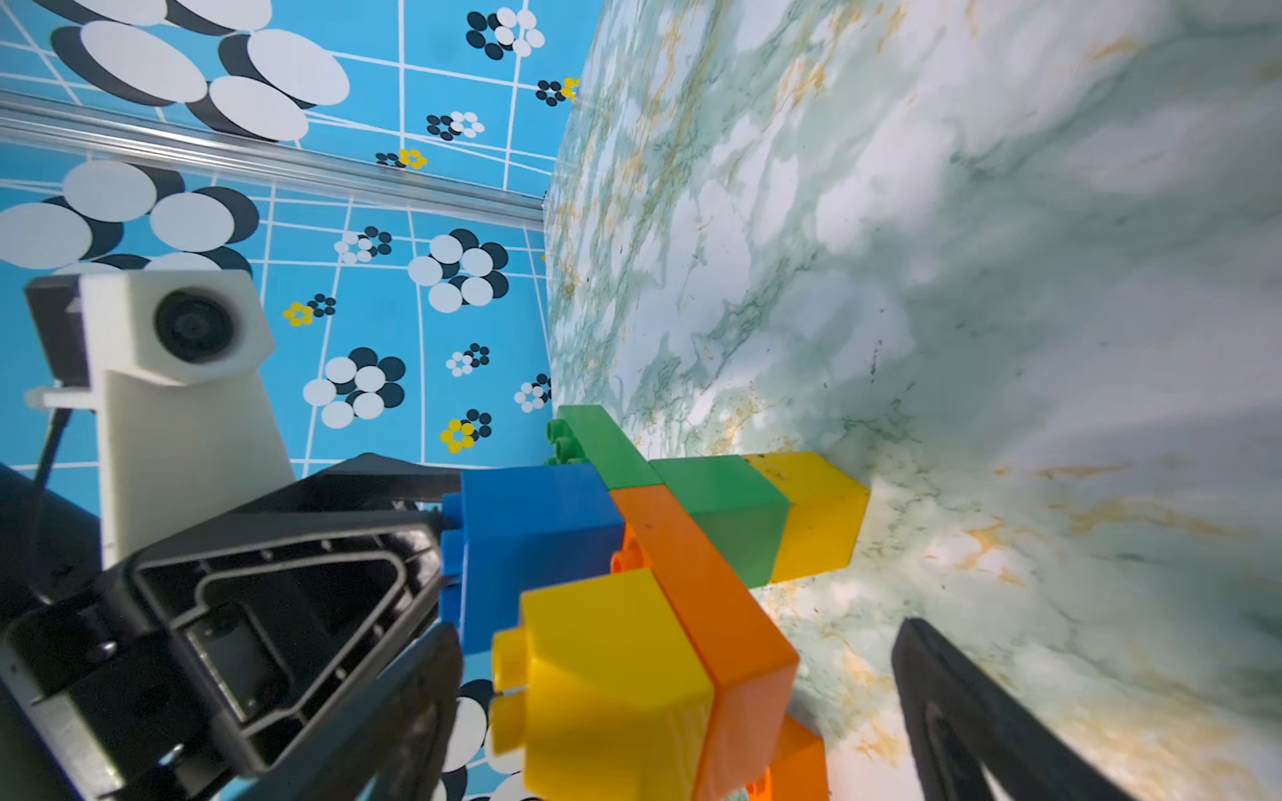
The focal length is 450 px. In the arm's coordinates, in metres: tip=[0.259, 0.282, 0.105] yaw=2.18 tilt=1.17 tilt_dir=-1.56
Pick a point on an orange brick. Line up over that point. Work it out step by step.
Orange brick: at (700, 576)
Where the gripper would land: (668, 647)
Gap right in the picture ~ -0.001 m
Gap up in the picture ~ 0.012 m
Picture right, in the arm's axes = (cos(yaw), sin(yaw)) = (cos(2.18), sin(2.18)) = (-0.572, 0.820)
Picture up, in the arm's axes = (-sin(yaw), cos(yaw)) = (-0.820, -0.572)
Move = gap right * picture right + gap up * picture up = -0.001 * (-0.572, 0.820) + 0.012 * (-0.820, -0.572) = (-0.009, -0.008) m
Goal = tip + move = (0.259, 0.282) + (-0.009, -0.008) = (0.250, 0.274) m
Distance to move = sqrt((-0.009)**2 + (-0.008)**2) = 0.012 m
Lined up already (within 0.02 m)? 0.012 < 0.02, so yes
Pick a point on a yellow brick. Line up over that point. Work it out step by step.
Yellow brick: at (603, 645)
Where the gripper would land: (668, 647)
Gap right in the picture ~ 0.007 m (as if seen from straight overhead; perspective puts the point's pixel left of the landing spot)
Gap up in the picture ~ 0.006 m
Picture right, in the arm's axes = (cos(yaw), sin(yaw)) = (cos(2.18), sin(2.18)) = (-0.572, 0.820)
Picture up, in the arm's axes = (-sin(yaw), cos(yaw)) = (-0.820, -0.572)
Move = gap right * picture right + gap up * picture up = 0.007 * (-0.572, 0.820) + 0.006 * (-0.820, -0.572) = (-0.009, 0.002) m
Goal = tip + move = (0.259, 0.282) + (-0.009, 0.002) = (0.250, 0.284) m
Distance to move = sqrt((-0.009)**2 + 0.002**2) = 0.009 m
Lined up already (within 0.02 m)? 0.009 < 0.02, so yes
